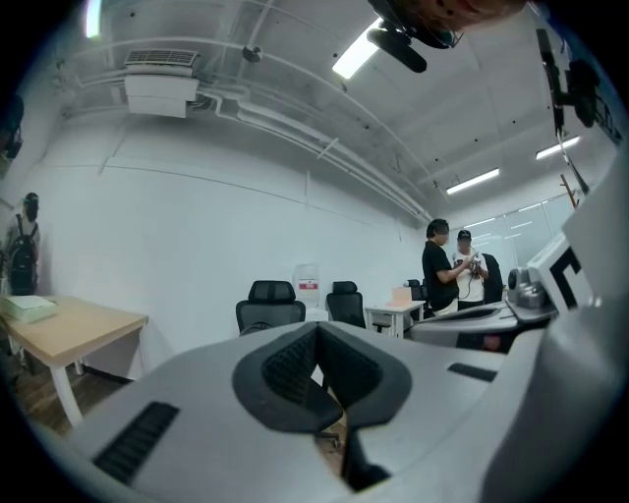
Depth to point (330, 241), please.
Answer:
190.8 cm
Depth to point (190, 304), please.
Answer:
96.0 cm
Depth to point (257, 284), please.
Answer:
101.3 cm
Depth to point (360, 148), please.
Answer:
236.2 cm
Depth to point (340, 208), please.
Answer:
214.6 cm
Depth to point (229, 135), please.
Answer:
139.1 cm
